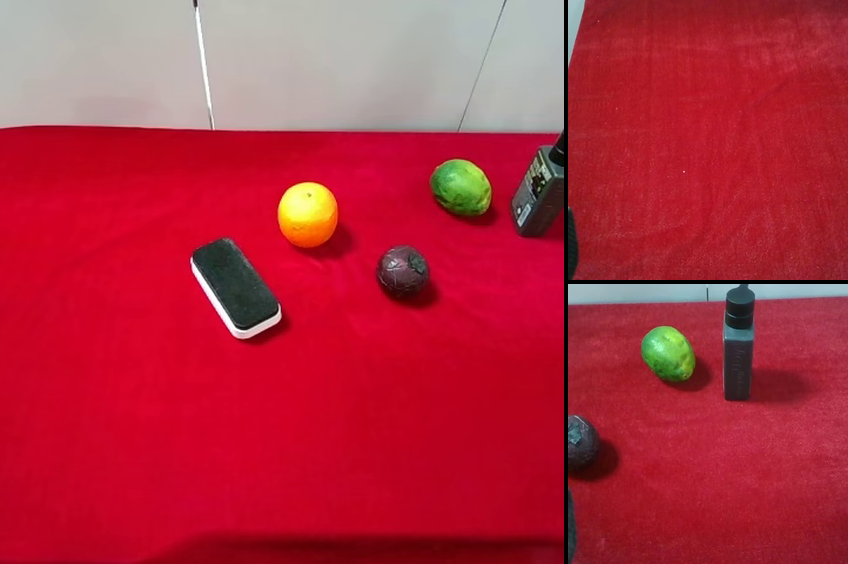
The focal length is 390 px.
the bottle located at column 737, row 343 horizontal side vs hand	right
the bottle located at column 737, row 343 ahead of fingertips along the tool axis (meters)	0.335
